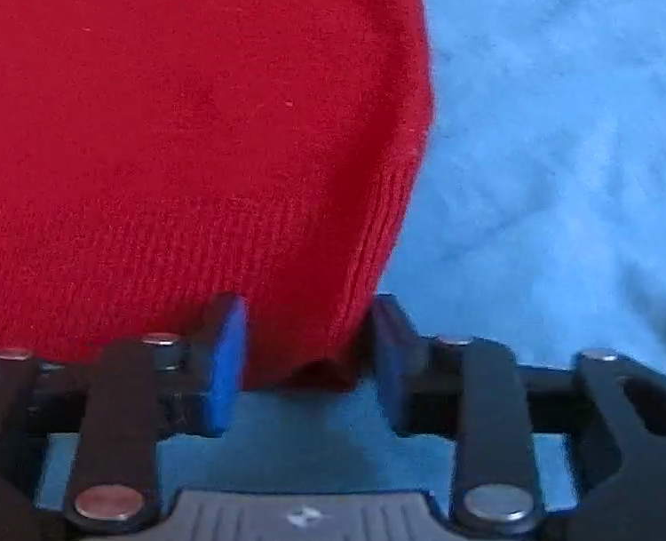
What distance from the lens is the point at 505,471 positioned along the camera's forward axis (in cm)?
6.9

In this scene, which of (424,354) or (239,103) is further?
(239,103)

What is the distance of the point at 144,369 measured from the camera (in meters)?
0.091

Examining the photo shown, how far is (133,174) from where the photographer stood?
0.549 feet

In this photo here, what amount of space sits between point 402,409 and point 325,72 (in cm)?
11.5

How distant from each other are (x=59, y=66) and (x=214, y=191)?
81mm

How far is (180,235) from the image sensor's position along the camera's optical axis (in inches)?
6.17

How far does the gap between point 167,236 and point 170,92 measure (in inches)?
2.03

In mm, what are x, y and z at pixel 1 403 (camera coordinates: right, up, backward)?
(-42, -18, -76)

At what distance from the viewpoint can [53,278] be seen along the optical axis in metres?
0.152

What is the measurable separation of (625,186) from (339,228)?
88 mm

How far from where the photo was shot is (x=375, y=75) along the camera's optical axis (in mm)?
183

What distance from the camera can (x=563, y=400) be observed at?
0.093 meters

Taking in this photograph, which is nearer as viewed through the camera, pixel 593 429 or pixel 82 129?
pixel 593 429

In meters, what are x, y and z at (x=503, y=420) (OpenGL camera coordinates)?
(0.021, -0.019, -0.079)

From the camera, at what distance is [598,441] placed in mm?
79

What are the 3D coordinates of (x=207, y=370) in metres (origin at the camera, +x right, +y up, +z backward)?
(-0.019, -0.015, -0.098)

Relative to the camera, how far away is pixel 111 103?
0.183 m

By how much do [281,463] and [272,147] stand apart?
8.2cm

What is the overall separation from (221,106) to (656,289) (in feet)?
0.426

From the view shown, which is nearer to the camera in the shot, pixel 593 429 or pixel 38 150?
pixel 593 429
